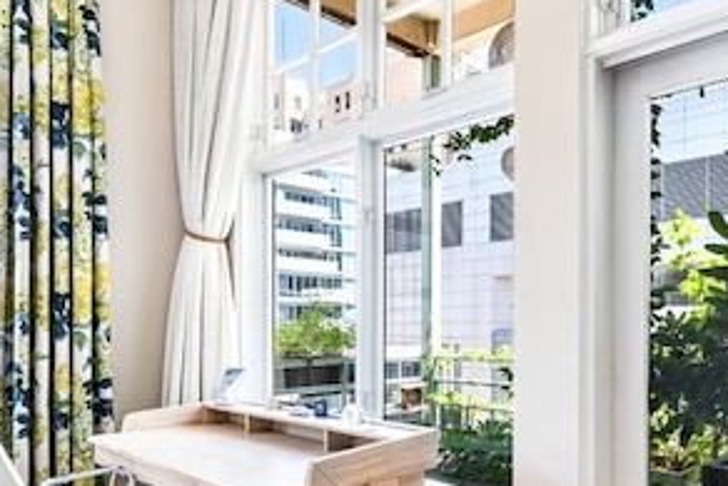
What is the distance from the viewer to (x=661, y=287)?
71.8 inches

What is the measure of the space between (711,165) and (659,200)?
0.17 metres

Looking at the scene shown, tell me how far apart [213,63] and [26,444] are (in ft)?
6.26

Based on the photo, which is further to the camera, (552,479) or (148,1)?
(148,1)

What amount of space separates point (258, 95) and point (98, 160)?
0.79 m

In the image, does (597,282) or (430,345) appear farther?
(430,345)

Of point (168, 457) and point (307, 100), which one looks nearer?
point (168, 457)

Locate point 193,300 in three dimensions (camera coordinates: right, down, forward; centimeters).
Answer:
(-78, 30, 340)

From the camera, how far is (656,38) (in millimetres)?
1802

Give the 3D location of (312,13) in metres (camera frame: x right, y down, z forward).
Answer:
(-0.20, -1.04, 3.37)

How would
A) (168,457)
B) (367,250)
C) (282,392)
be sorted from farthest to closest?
(282,392) > (367,250) > (168,457)

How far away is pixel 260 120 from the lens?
357 cm

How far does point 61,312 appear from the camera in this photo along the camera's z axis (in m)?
3.23

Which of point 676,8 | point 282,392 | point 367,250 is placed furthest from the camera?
point 282,392

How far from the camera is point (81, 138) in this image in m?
3.39

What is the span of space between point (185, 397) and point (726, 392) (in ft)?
8.08

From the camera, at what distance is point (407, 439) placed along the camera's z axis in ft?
6.52

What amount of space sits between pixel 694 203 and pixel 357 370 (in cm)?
154

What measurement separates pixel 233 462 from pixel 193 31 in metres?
2.33

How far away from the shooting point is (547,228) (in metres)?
1.96

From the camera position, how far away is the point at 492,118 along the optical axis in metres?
2.44

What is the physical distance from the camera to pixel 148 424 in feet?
9.23

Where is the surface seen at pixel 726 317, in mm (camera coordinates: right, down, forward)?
(988, 201, 1671)
